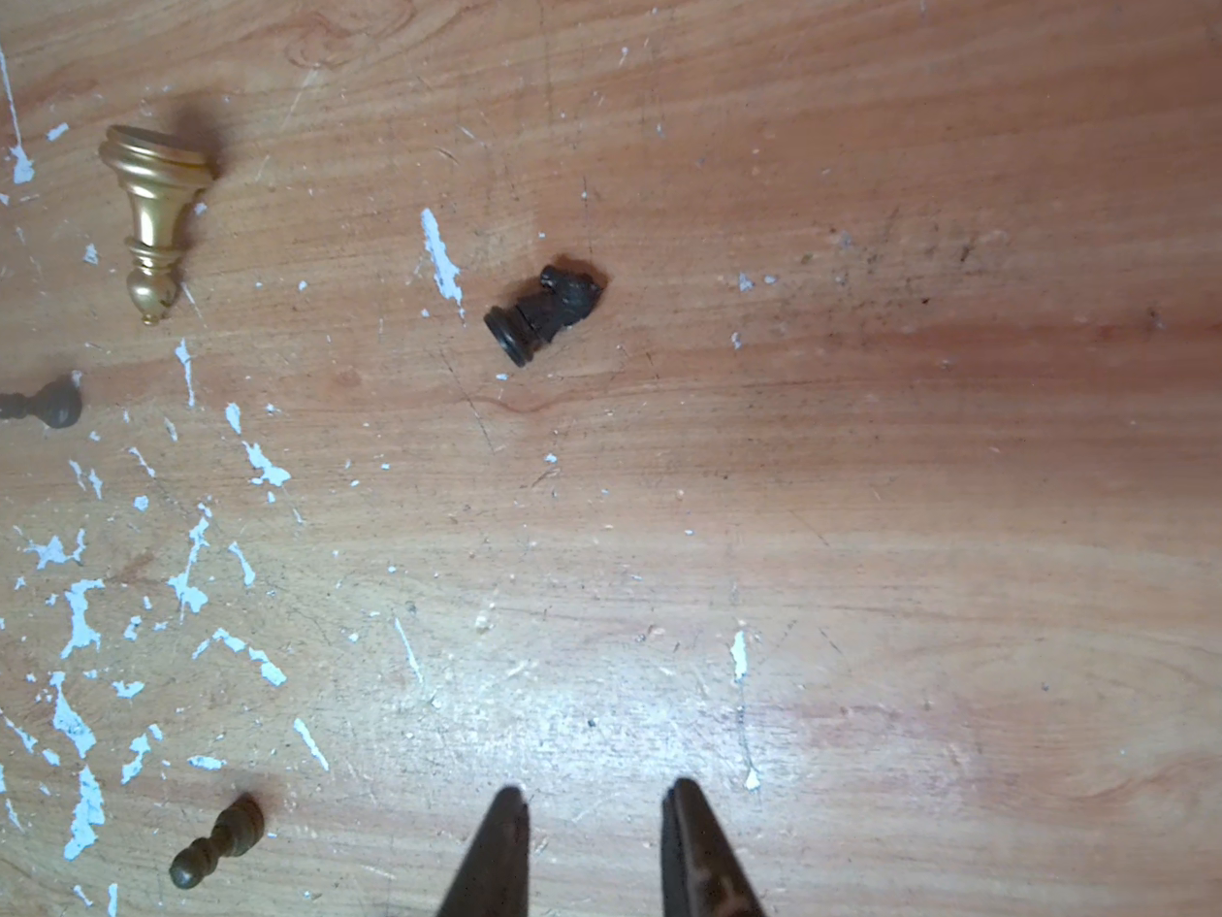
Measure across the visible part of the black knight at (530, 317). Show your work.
Real size ≈ 3.1 cm
Endpoints: (498, 344), (589, 272)
Size in the image = √((589 - 498)² + (344 - 272)²) = 116 px
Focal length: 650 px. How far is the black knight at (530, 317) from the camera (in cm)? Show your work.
Depth = focal length · real size / size in the image = 650 · 3.1 / 116 = 17.4 cm
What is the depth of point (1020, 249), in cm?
15.9
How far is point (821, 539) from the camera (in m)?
0.176
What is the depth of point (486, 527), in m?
0.202
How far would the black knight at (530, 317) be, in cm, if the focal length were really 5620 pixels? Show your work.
Depth = focal length · real size / size in the image = 5620 · 3.1 / 116 = 150.2 cm
